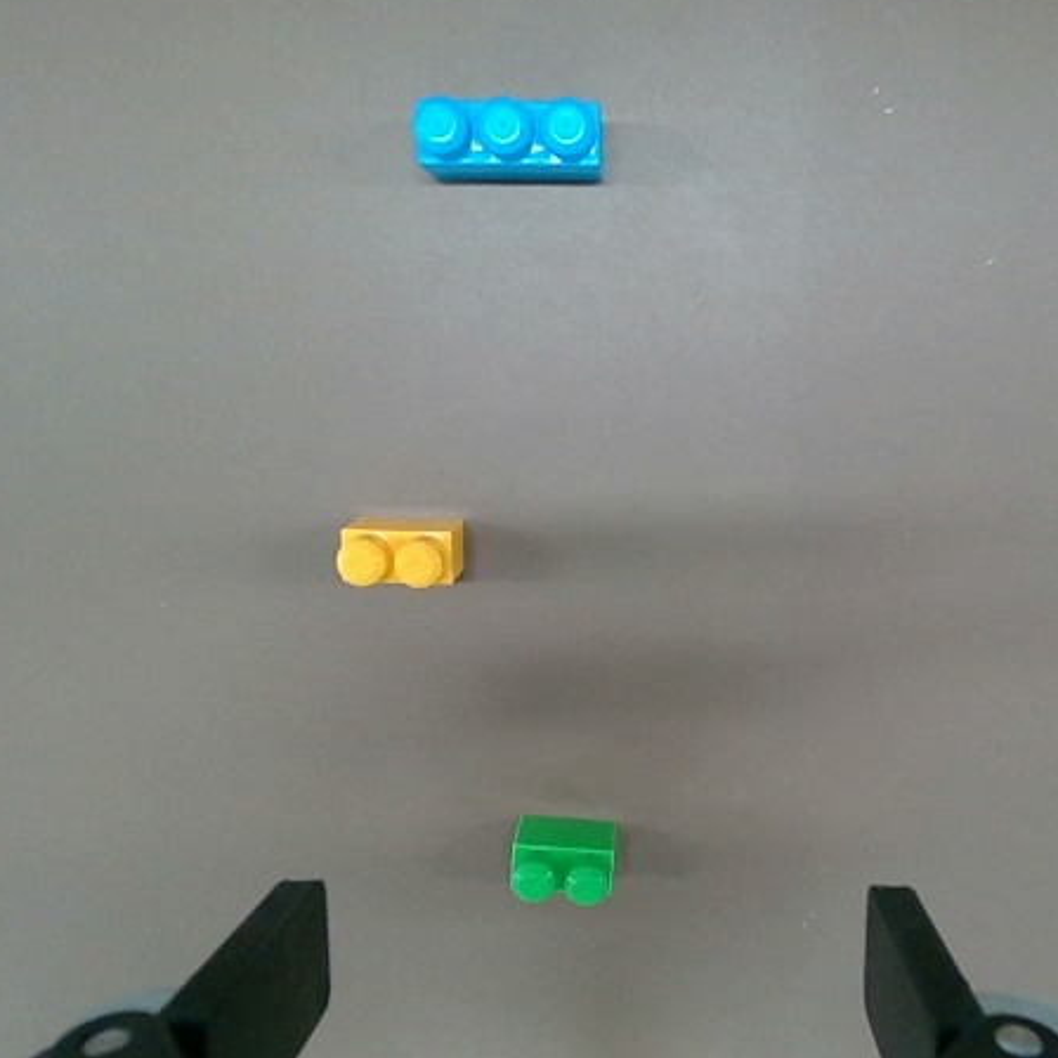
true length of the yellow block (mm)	68
